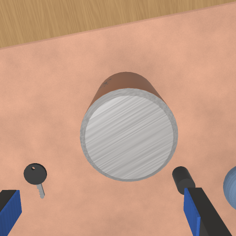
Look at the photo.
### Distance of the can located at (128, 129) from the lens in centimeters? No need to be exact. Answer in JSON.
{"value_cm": 18}

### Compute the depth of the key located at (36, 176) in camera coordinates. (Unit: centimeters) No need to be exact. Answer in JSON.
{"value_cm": 32}

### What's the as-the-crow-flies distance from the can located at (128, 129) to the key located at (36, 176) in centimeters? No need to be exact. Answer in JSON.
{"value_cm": 18}

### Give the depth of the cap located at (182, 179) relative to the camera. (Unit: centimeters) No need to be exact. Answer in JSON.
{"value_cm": 29}

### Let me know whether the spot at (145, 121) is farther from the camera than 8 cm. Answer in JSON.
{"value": true}

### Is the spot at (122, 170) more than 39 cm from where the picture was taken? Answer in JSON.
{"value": false}

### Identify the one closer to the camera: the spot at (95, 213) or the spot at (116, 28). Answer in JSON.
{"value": "spot at (116, 28)"}

